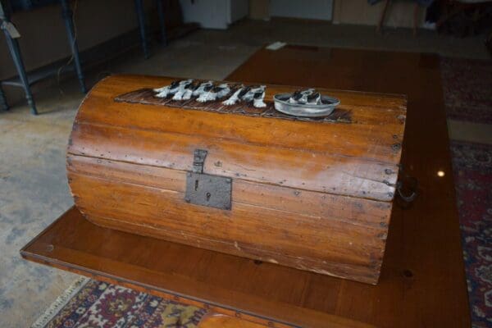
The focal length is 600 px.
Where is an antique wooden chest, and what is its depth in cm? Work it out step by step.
Position in the image: (239, 171)
Edge pixels: (70, 144), (394, 193)
Apparent size = √((394 - 70)² + (193 - 144)²) = 328 px
Physical size ≈ 72.4 cm
Depth = focal length · physical size / apparent size = 600 · 72.4 / 328 = 132.4 cm
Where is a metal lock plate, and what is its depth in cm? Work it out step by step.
Position in the image: (207, 185)
Edge pixels: (193, 153), (224, 209)
Apparent size = √((224 - 193)² + (209 - 153)²) = 64 px
Physical size ≈ 13.9 cm
Depth = focal length · physical size / apparent size = 600 · 13.9 / 64 = 130.3 cm
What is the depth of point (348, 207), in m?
1.225
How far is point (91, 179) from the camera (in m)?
1.408
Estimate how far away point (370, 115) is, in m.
1.329
